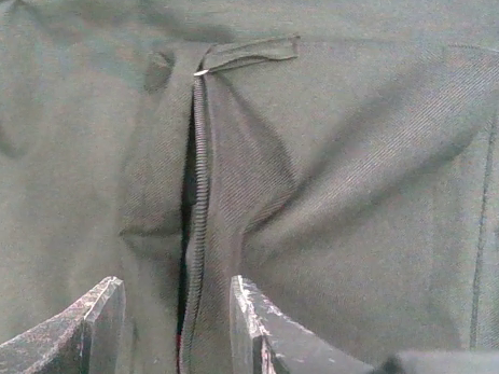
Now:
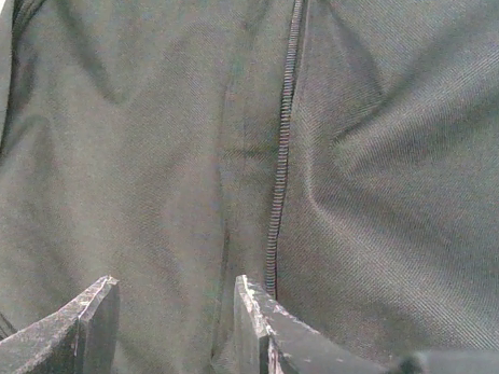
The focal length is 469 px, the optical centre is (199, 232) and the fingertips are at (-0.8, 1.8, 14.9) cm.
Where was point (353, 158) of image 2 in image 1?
[266, 248]
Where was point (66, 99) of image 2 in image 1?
out of view
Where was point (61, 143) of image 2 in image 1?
out of view
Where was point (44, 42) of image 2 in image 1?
out of view
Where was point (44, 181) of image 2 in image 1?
out of view
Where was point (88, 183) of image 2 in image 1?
out of view
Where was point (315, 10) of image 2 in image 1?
[217, 98]
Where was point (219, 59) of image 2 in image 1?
[121, 119]
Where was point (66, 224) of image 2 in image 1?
out of view
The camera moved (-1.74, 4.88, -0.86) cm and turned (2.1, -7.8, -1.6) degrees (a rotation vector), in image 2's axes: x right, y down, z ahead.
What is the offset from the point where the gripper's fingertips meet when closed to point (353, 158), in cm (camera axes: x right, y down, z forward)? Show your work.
In image 1: (266, 248)
Lens distortion: small
Corrected for the turn = (266, 248) rotated by (-2.1, 7.8, 1.6) degrees = (332, 269)
Shift in y = 269 − 158 = 111 px
Pixels from centre = 269 − 232 = 37 px
Depth = (focal length × move down − pixels from centre × move ahead) / shift = (469 × 4.88 − 37 × (-0.86)) / 111 = (2288.72 − (-31.82)) / 111 = 2320.54 / 111 = 20.9 cm
Right of the camera = (x − centre x) × depth / focal length = (353 − 199) × 20.9 / 469 = 6.9 cm
Down from the camera = (y − centre y) × depth / focal length = (158 − 232) × 20.9 / 469 = -3.3 cm
From the fingertips = (right, down, depth) − fingertips = (6.9, -3.3, 20.9) − (-0.8, 1.8, 14.9) = (7.7, -5.1, 6.0) cm
Between the fingers? no
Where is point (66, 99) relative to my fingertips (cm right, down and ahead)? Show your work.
In image 1: out of view, so can't triangulate
Depth ≈ 31.9 cm
Right of the camera = (x − centre x) × depth / focal length = (66 − 199) × 31.9 / 469 = -9.0 cm
Down from the camera = (y − centre y) × depth / focal length = (99 − 232) × 31.9 / 469 = -9.0 cm
From the fingertips = (right, down, depth) − fingertips = (-9.0, -9.0, 31.9) − (-0.8, 1.8, 14.9) = (-8.2, -10.8, 17.0) cm
Between the fingers? no
